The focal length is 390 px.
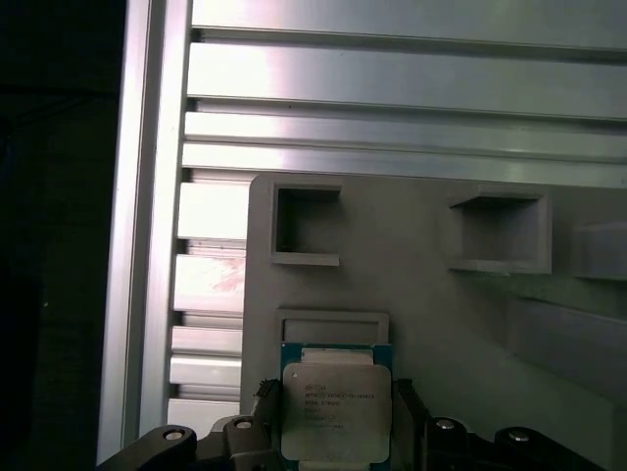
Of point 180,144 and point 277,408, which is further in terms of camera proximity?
point 180,144

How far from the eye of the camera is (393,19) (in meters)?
0.218

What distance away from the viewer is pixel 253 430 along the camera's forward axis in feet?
0.369

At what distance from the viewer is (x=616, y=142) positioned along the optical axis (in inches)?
8.52

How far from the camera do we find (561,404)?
0.206 m

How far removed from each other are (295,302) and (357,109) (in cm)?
11.3

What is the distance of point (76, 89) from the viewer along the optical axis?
41.23 inches

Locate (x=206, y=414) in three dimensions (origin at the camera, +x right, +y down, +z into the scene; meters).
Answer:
(-0.058, 0.095, 0.212)

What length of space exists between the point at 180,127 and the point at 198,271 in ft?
0.267

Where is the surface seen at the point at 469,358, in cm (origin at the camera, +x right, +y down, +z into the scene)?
(8.4, 6.3, 20.7)

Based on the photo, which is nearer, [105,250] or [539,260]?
[539,260]

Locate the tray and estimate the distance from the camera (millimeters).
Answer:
[421,305], 207 millimeters

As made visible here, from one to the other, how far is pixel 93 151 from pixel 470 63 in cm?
109.2

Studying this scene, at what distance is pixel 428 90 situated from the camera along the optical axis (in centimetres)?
21.7

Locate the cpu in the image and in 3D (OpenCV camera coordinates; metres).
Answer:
(335, 413), at (0.009, 0.067, 0.151)

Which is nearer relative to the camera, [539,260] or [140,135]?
[539,260]

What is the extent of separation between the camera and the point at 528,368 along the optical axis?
0.206m

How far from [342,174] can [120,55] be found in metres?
1.093

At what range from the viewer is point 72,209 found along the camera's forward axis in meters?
1.052

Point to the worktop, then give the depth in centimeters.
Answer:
[392, 98], 21.7 centimeters
